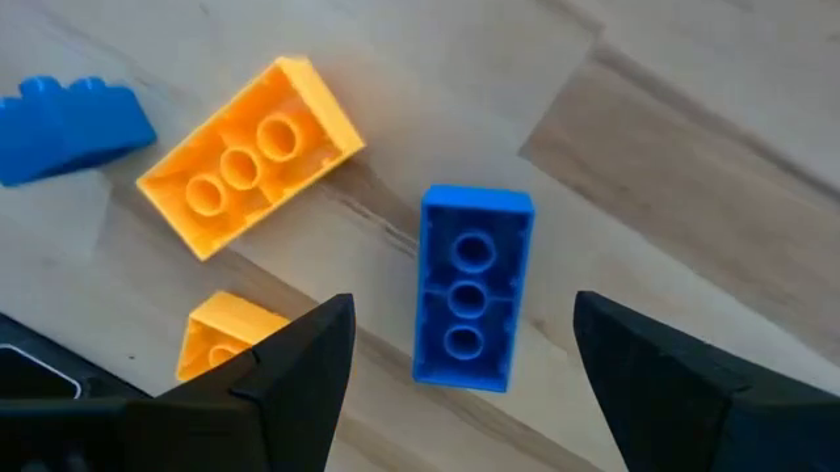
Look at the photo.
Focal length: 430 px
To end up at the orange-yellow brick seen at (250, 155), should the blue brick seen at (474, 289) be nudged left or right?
left
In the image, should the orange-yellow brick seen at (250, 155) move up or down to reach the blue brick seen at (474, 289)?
down
